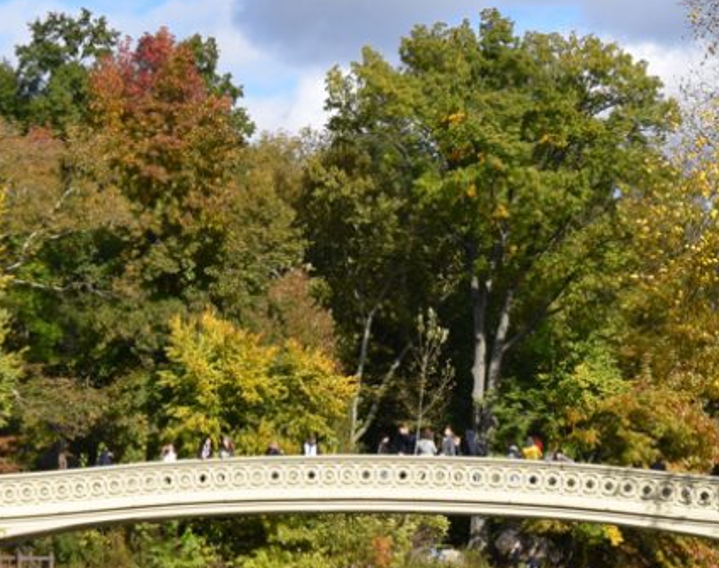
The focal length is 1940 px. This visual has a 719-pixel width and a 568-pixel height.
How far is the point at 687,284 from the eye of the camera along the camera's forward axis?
20826 mm

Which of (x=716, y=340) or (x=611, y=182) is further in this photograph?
(x=611, y=182)

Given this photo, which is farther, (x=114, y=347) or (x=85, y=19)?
(x=85, y=19)

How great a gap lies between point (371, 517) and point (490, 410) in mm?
4611

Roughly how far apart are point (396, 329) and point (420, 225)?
418cm

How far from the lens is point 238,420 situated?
42.1 meters

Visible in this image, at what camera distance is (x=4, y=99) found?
6064 cm

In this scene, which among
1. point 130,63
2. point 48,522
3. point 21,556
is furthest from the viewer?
point 130,63

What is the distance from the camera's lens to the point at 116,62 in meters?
51.4

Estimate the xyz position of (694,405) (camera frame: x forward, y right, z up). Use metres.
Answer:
(44.78, 7.76, -2.81)

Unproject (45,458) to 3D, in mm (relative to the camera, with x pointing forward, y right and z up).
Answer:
(44554, -7213, -3998)

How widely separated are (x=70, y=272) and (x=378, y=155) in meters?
7.94

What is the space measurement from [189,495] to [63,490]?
2.10 m

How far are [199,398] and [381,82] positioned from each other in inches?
348

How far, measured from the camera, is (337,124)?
46.9 m

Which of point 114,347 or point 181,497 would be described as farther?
point 114,347

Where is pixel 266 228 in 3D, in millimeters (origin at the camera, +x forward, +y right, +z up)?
(44510, -2132, 1256)

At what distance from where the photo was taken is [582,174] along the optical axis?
4385cm

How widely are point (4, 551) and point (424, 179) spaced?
12442mm

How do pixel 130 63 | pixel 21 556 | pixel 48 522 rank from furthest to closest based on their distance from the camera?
pixel 130 63 → pixel 21 556 → pixel 48 522

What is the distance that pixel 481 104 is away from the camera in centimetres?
4413

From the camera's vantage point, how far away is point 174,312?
140ft

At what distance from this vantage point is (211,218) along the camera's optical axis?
43257 mm
